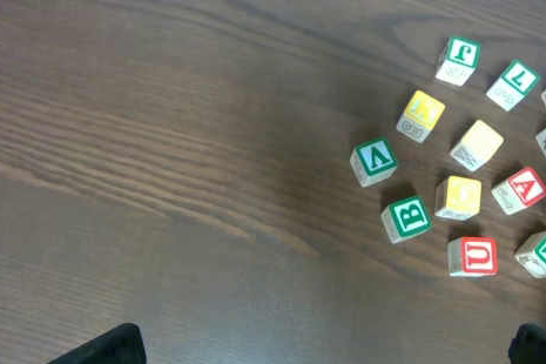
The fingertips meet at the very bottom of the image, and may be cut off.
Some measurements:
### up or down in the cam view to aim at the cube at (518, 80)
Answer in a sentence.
Shift up, then it points at the cube at (518, 80).

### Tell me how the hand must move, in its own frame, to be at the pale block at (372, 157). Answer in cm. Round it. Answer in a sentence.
Measured from the fingertips in the gripper frame, the pale block at (372, 157) lies 4cm to the right, 3cm down and 25cm forward.

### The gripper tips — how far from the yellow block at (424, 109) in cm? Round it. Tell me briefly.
Roughly 30cm.

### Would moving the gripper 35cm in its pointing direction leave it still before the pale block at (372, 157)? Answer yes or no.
no

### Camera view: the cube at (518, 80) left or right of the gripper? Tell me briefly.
Going by the photo, right.

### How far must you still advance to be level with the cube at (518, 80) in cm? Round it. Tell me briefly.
Around 31cm to go.

